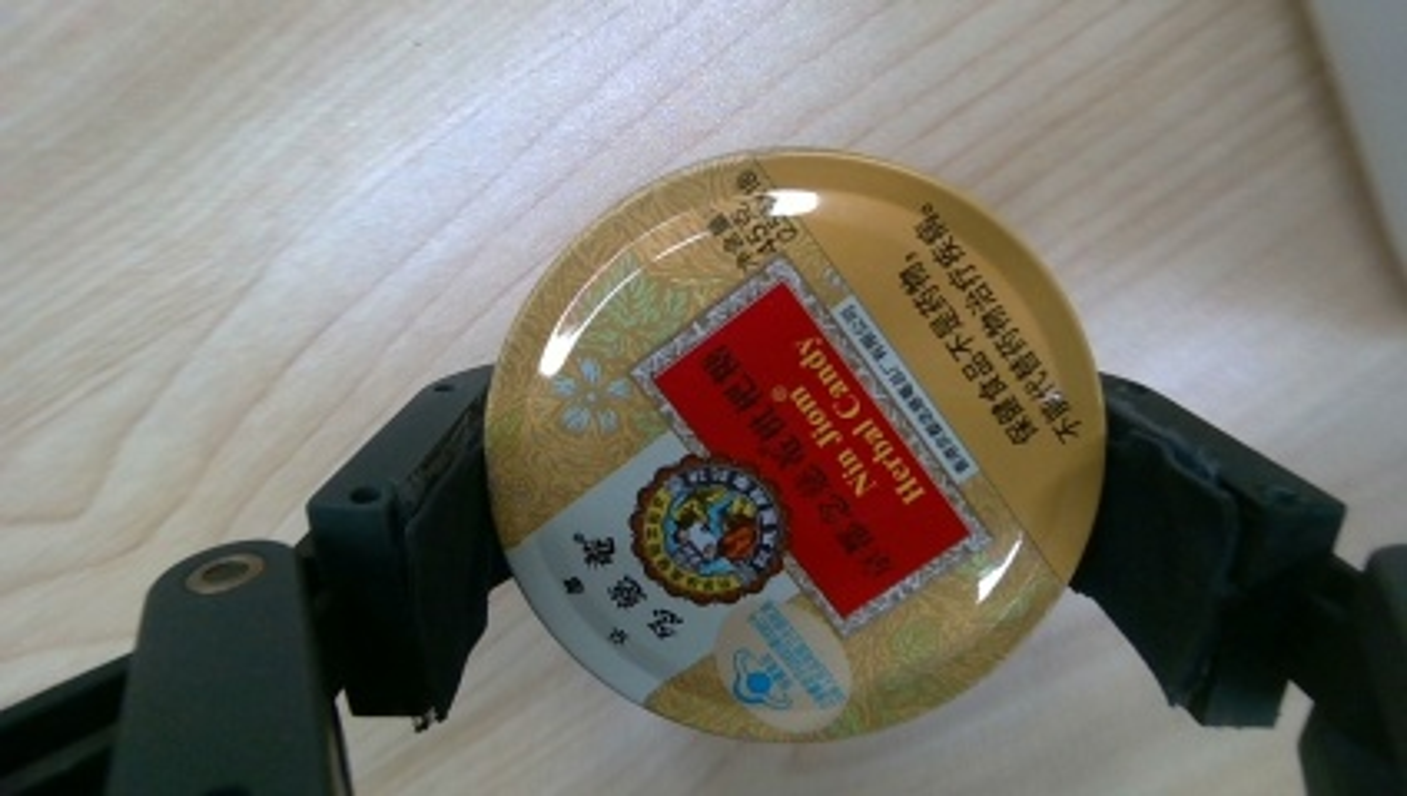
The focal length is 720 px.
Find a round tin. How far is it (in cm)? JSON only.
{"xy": [798, 406], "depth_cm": 6.9}
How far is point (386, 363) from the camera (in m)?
0.124
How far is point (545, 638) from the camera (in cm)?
13.6
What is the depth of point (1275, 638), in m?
0.065
